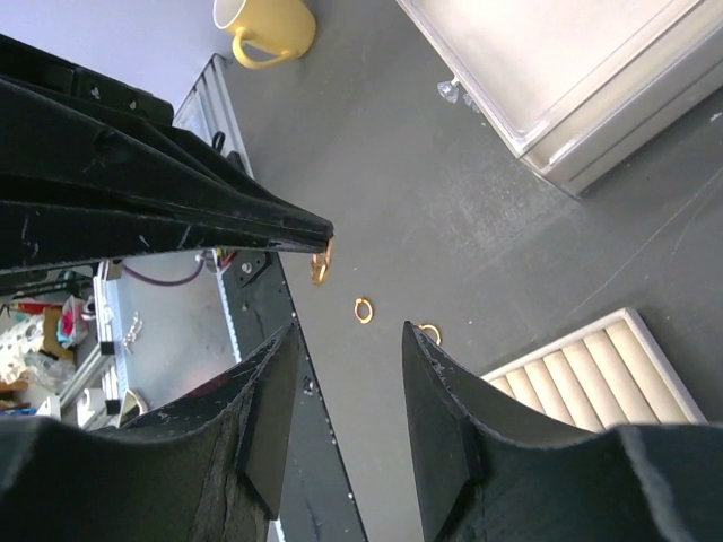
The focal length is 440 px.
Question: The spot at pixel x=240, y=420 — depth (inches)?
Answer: 3.0 in

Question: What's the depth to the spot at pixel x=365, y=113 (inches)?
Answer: 18.7 in

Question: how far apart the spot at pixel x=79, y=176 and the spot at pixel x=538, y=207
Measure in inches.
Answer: 12.0 in

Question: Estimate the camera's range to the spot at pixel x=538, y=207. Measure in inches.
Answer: 13.3 in

